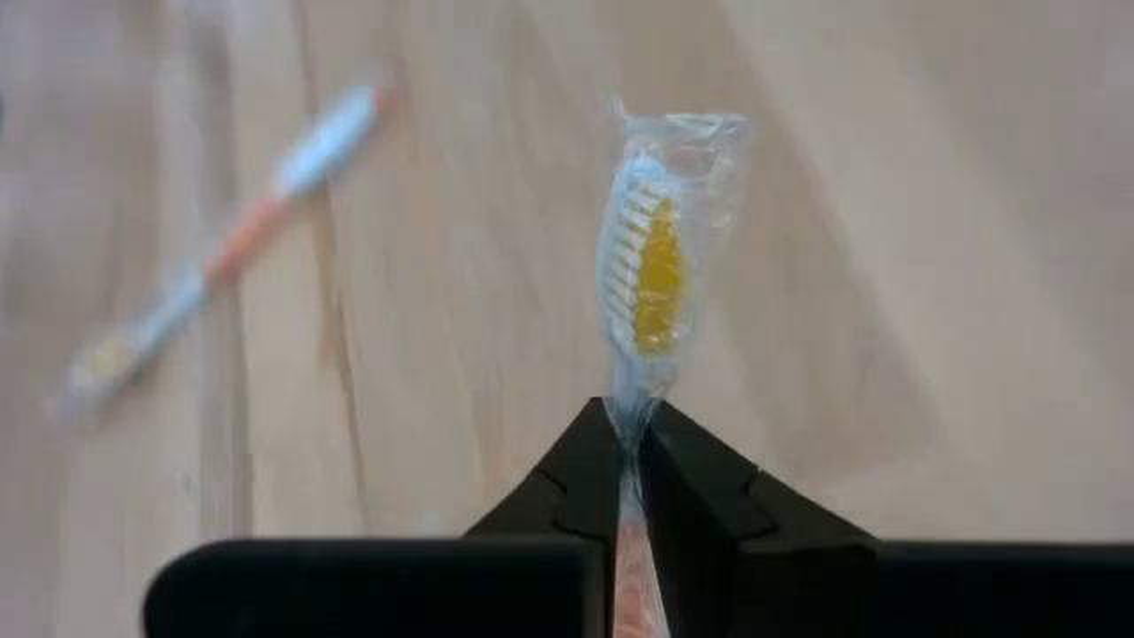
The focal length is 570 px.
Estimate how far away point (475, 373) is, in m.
0.209
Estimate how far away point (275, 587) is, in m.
0.035
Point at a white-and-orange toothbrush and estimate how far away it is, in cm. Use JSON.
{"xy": [112, 360], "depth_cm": 25.6}
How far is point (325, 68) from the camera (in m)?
0.281
